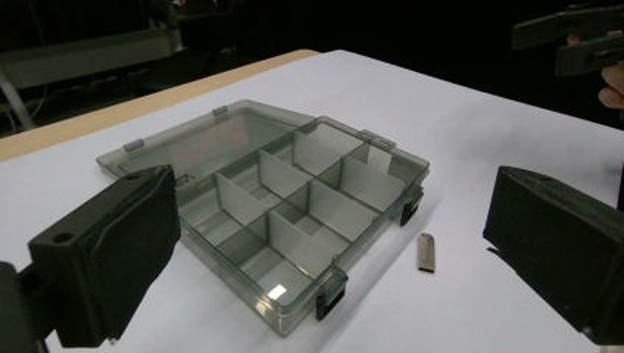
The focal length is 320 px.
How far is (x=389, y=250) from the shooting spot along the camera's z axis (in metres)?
0.26

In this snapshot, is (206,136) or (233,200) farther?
(206,136)

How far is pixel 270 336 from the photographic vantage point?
0.666 ft

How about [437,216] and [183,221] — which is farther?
[437,216]

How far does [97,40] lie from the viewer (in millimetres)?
1379

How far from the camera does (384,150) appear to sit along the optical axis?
0.32 m

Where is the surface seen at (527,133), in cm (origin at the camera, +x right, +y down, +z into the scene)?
(30.4, -6.0, 44.2)

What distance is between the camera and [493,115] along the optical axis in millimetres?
482

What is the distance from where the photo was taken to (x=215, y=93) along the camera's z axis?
1.561ft

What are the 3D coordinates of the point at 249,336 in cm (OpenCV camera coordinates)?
(-3.9, 10.2, 20.2)

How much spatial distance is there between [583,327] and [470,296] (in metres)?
0.19

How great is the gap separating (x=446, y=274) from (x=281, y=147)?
188mm

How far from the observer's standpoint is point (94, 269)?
2.25 inches

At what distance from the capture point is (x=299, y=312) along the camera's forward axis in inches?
7.54

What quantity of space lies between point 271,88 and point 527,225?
467mm

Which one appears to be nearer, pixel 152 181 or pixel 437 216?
pixel 152 181

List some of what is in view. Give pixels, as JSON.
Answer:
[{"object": "plastic box", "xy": [281, 214]}]

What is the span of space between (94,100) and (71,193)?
1.66m
